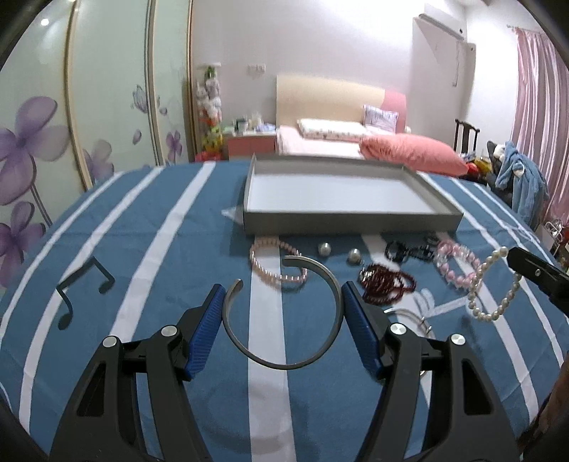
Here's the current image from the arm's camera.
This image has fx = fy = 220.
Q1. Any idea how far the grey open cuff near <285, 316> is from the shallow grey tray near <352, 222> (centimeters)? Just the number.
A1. 13.3

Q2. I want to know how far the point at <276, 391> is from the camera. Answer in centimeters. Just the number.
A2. 11.8

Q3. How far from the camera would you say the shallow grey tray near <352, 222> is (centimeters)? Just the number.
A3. 24.2

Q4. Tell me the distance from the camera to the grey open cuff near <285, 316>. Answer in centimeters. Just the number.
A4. 16.8

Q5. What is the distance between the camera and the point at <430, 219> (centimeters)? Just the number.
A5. 24.9

